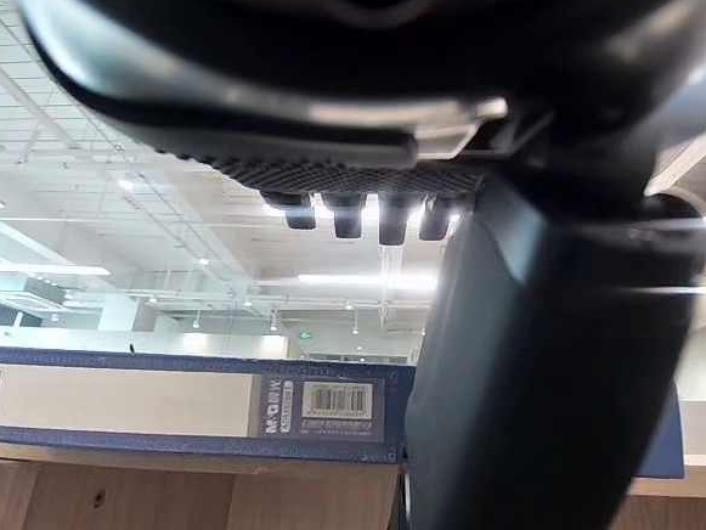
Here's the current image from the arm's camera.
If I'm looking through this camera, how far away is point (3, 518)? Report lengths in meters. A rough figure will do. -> 0.20 m
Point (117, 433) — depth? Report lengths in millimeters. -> 146 mm
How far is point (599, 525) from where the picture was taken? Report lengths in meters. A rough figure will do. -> 0.05 m
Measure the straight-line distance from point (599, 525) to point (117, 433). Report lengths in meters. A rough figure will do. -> 0.16 m
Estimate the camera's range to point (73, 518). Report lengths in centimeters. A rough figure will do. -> 24 cm
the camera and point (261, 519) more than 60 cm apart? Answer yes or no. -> no
